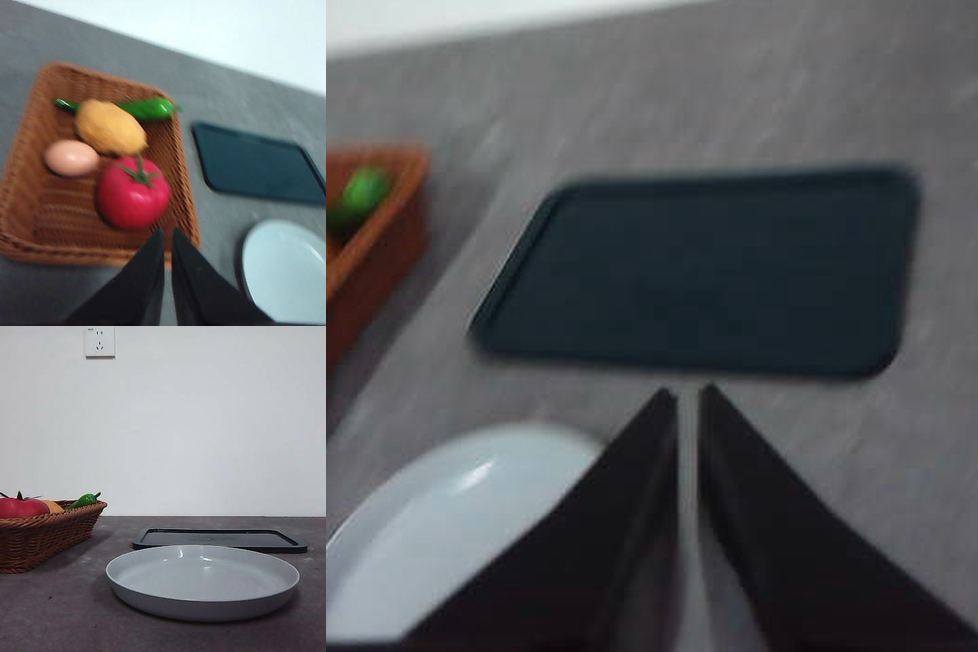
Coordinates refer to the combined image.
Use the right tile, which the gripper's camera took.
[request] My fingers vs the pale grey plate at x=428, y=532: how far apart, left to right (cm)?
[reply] left 13.1cm
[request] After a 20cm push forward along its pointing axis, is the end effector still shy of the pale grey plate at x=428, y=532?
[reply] yes
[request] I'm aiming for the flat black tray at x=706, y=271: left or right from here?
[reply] right
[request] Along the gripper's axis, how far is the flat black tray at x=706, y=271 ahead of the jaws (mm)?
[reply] about 355mm
